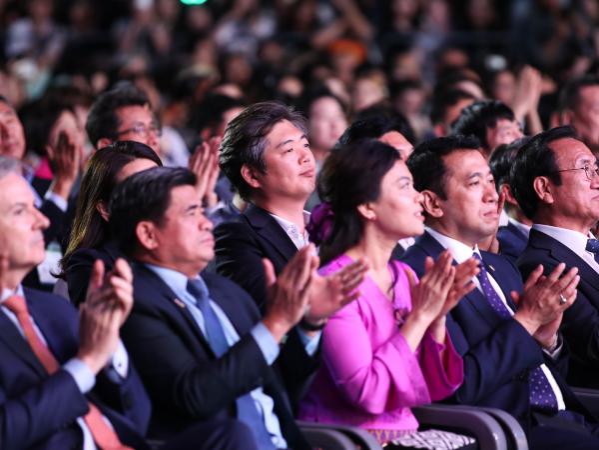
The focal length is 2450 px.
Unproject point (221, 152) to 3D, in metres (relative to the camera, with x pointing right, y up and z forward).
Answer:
(-0.25, 0.23, 7.92)

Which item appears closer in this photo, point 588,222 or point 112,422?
point 112,422

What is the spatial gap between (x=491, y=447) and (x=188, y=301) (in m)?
0.98

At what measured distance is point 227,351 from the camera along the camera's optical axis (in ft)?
18.6

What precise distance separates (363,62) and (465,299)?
12747 millimetres

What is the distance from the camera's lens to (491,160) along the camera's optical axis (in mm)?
9570

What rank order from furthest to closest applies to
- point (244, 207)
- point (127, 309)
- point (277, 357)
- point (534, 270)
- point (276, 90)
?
point (276, 90), point (244, 207), point (534, 270), point (277, 357), point (127, 309)

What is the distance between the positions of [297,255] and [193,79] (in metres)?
11.7

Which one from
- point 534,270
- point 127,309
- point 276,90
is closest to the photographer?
point 127,309

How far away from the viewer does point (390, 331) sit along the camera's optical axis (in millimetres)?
6340

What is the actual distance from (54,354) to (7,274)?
0.21m

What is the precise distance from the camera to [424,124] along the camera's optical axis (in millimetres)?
16766

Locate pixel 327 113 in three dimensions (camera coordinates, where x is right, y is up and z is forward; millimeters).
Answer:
(142, 555, 12234)

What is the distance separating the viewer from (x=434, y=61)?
20.3 metres

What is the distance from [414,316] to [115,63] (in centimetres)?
1413

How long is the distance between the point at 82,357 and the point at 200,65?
14.3 metres

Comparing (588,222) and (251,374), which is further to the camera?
(588,222)

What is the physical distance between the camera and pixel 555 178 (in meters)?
8.15

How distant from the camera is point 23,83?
1911 centimetres

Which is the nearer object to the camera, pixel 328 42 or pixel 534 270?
pixel 534 270

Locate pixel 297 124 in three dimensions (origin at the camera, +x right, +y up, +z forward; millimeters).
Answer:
(-8, 321, 7855)

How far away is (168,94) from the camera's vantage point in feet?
62.5

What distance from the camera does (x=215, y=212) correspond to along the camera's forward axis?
29.0 feet
